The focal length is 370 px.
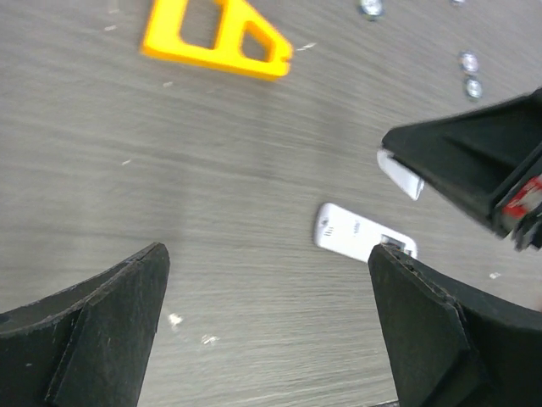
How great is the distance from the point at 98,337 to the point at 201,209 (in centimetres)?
22.0

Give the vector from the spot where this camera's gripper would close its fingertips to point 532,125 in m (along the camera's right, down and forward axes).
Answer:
(0.132, -0.059, 0.031)

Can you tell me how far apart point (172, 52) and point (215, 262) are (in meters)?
0.171

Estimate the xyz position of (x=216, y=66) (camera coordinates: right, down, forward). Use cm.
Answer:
(-4.7, -11.8, 31.6)

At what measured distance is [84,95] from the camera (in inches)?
10.40

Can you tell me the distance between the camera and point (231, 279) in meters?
0.318

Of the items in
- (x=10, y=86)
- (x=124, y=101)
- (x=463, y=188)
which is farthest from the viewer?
(x=124, y=101)

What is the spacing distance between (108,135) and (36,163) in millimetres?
50

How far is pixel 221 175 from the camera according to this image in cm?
31.8

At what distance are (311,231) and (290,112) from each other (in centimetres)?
12.0

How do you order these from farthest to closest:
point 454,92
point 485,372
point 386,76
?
point 454,92
point 386,76
point 485,372

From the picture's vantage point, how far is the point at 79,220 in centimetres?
25.8

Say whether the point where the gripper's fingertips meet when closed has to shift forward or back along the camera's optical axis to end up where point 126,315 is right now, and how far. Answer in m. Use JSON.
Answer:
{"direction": "back", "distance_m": 0.045}

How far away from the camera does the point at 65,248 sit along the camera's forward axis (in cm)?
25.3

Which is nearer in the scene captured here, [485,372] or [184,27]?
[485,372]

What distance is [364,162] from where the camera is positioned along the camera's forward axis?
41.1 centimetres

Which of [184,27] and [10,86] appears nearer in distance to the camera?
[10,86]

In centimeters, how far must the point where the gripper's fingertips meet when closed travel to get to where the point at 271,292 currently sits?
19.9

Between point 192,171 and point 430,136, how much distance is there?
0.604ft

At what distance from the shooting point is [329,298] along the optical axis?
1.229ft

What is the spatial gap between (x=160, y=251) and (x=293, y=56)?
0.954ft

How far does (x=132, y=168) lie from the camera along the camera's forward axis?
279 millimetres

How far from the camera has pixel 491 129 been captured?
19.1cm

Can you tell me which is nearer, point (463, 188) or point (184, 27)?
point (463, 188)

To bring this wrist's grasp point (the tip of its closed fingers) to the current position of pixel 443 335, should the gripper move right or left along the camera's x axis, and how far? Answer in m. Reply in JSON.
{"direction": "right", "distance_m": 0.040}

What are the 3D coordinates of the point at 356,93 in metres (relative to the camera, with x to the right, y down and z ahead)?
(0.097, -0.124, 0.411)

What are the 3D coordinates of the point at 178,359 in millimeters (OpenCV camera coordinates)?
(-73, 123, 289)
